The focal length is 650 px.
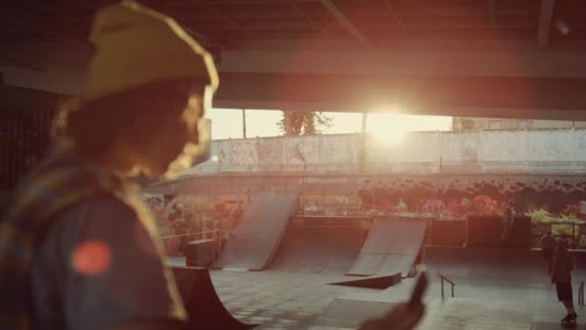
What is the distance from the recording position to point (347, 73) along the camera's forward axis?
13428mm

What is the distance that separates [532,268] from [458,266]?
6.63 ft

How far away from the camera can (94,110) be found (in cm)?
142

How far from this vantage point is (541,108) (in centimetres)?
1403

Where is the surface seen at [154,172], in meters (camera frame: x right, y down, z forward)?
(-0.33, 0.02, 1.54)

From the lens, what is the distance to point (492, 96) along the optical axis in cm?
1422

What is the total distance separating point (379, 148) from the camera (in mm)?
45402

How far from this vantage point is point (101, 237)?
1.26m

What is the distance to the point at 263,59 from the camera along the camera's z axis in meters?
13.6

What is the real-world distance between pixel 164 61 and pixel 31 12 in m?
10.9

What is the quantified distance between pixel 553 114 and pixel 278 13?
7691 millimetres

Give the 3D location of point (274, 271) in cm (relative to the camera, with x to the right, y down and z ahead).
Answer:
(-59, 352, 2133)

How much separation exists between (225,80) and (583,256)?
11.1 meters

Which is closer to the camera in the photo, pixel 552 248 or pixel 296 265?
pixel 552 248

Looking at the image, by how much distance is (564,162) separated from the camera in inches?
1545

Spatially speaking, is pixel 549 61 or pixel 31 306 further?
pixel 549 61

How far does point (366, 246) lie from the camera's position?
21.9 metres

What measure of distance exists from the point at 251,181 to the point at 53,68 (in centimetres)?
3148

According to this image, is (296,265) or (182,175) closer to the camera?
(296,265)

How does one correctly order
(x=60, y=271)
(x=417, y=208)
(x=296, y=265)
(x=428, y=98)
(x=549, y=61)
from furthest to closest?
1. (x=417, y=208)
2. (x=296, y=265)
3. (x=428, y=98)
4. (x=549, y=61)
5. (x=60, y=271)

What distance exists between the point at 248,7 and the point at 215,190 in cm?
3672

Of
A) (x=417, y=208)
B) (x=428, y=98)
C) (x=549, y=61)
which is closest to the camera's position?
(x=549, y=61)

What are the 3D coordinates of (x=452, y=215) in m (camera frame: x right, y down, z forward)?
(9.12, 2.89, 36.82)
